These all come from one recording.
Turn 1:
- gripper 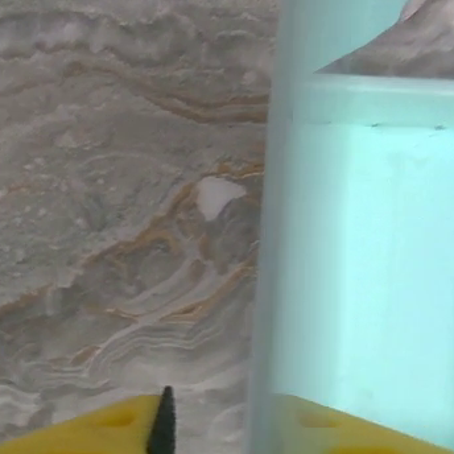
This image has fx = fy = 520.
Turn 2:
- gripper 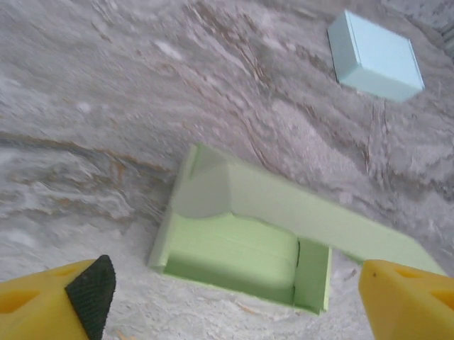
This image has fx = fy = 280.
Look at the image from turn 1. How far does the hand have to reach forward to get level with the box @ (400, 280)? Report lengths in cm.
Approx. 12 centimeters.

